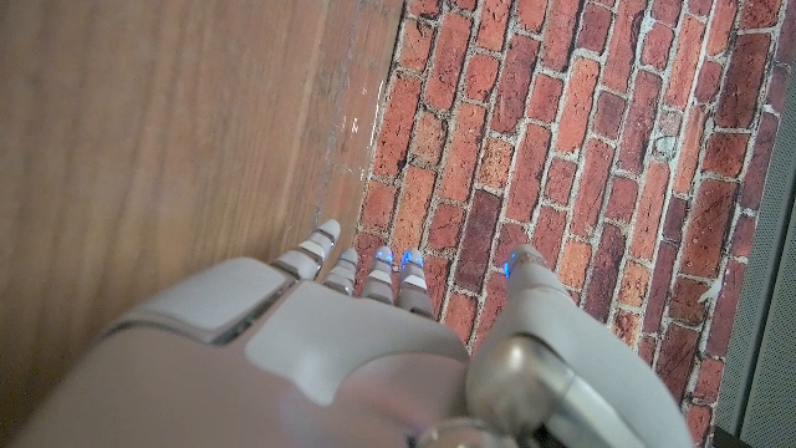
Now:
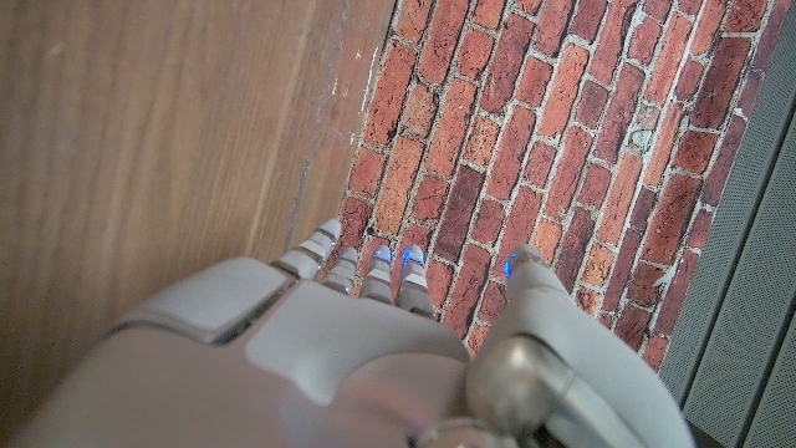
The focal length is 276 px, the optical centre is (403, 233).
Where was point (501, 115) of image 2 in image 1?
[514, 134]
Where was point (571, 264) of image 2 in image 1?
[605, 285]
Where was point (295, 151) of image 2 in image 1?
[305, 199]
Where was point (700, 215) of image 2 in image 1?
[742, 221]
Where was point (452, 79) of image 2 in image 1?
[459, 103]
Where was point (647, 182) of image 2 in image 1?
[676, 190]
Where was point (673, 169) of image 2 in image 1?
[703, 174]
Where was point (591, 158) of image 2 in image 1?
[615, 170]
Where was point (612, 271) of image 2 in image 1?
[650, 289]
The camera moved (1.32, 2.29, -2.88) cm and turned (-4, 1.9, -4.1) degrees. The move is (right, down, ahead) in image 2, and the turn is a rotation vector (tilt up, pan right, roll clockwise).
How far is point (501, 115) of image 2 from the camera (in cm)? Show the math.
In image 1: (514, 134)
Lens distortion: small, but non-square pixels can throw off triangulation
Estimated depth ~ 57.0 cm
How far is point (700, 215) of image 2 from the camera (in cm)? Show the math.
In image 1: (742, 221)
Lens distortion: small
With the camera's turn undone = (742, 221) rotated by (4, -1.9, 4.1) degrees = (721, 226)
Parallax in x = 721 - 700 = 21 px
Pixels from centre = 721 - 403 = 318 px
Depth = (focal length * move right - pixels from centre * move ahead) / parallax = (276 * 1.32 - 318 * (-2.88)) / 21 = (364.32 - (-915.84)) / 21 = 1280.16 / 21 = 61.0 cm
